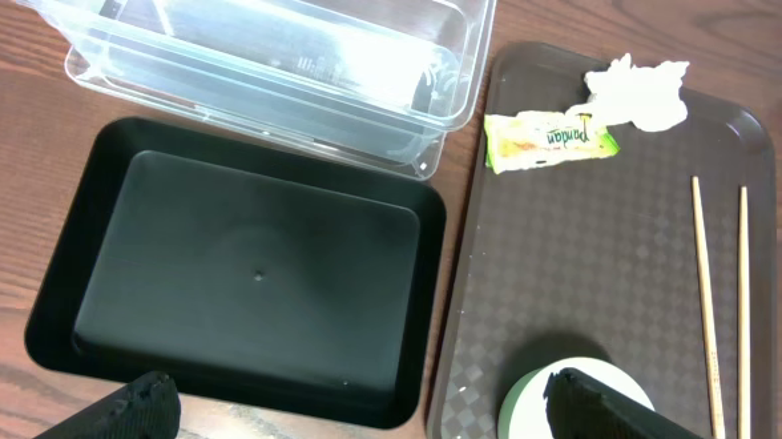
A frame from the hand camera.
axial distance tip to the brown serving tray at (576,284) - 26 cm
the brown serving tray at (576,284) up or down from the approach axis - down
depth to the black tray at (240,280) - 34 cm
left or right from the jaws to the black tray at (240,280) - left
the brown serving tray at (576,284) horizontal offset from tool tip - right: 19 cm
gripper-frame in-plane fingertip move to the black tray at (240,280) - left: 9 cm; down: 11 cm
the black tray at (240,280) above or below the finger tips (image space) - above
